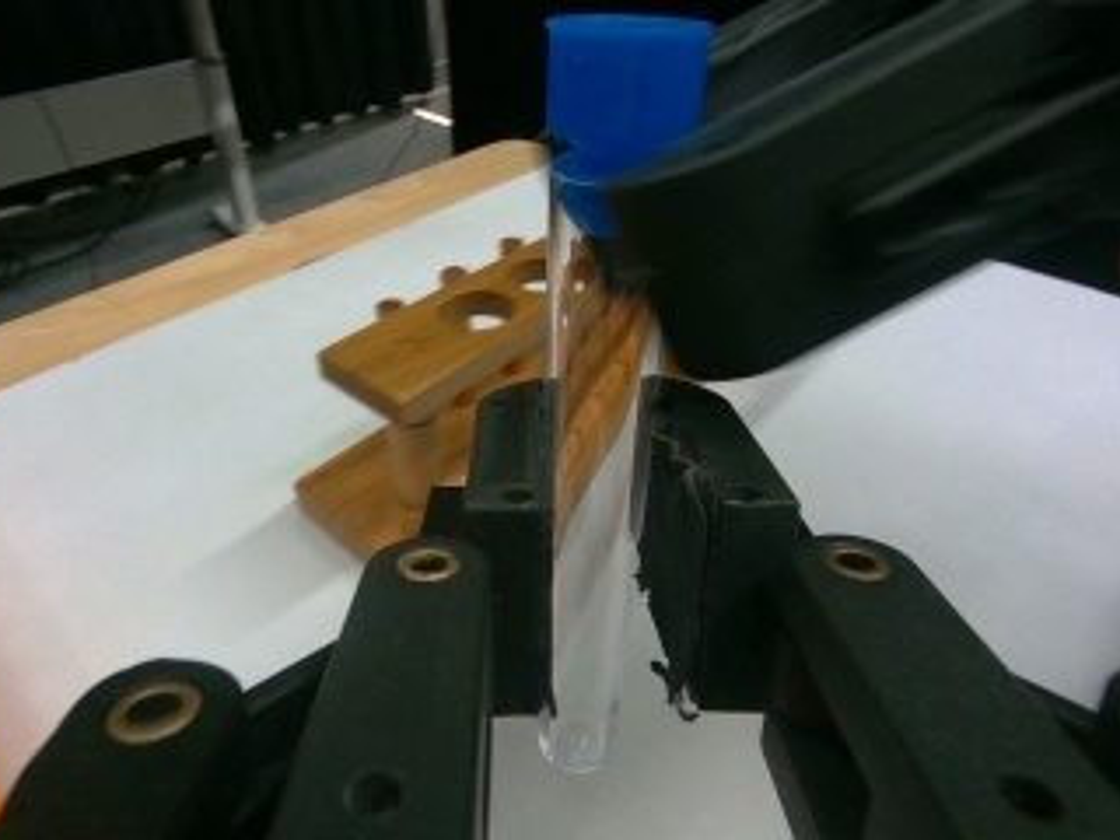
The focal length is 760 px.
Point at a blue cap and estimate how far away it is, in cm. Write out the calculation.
Location: (631, 61)
Endpoints: (547, 124), (698, 124)
Size in the image = 698 - 547 = 151 px
True size: about 1.3 cm
Depth = focal length * true size / size in the image = 760 * 1.3 / 151 = 6.5 cm
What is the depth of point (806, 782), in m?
0.069
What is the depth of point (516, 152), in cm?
60.8
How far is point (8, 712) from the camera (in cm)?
21.7
